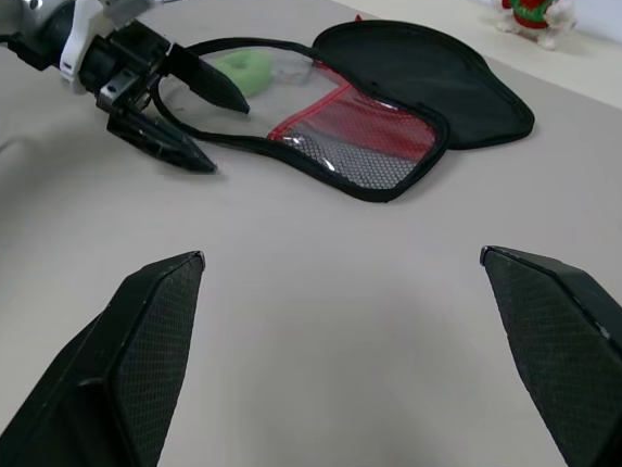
Query: What distance separates point (586,407) from the camera, in inches? Digits only.
Result: 2.7
Query: How far is point (586,407) to point (36,172), in inches? Digits only.
Result: 13.1
Query: So how far away from us is point (401,166) in this picture, in inches? Digits only.
Result: 12.4
